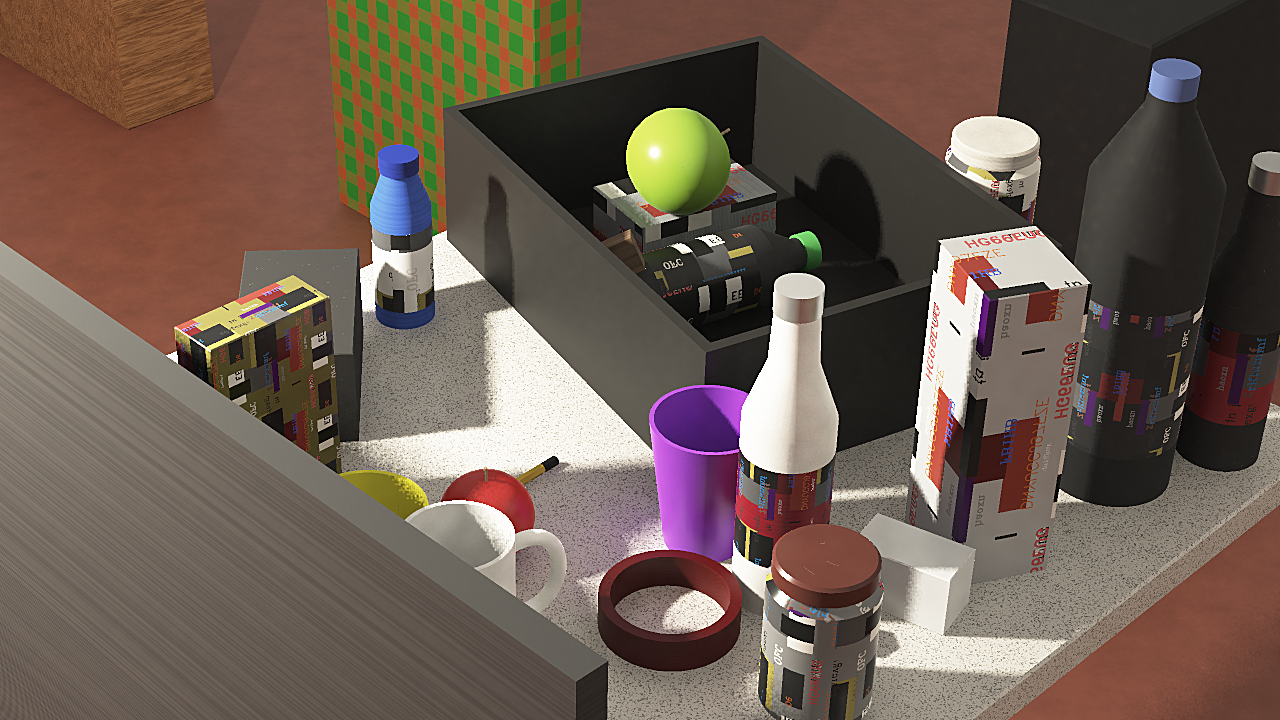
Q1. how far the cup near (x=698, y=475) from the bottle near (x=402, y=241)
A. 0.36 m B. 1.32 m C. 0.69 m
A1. A

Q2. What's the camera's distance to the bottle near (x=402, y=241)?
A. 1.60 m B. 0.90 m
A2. A

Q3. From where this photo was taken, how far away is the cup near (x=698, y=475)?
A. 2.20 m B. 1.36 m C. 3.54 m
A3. B

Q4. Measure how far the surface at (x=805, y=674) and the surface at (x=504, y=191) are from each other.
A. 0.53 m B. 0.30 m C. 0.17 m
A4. A

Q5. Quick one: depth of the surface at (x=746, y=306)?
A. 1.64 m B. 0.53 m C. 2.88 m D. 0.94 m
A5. A

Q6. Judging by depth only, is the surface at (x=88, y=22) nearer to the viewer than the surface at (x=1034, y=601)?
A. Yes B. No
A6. B

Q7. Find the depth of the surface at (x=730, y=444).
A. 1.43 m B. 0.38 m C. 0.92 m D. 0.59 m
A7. A

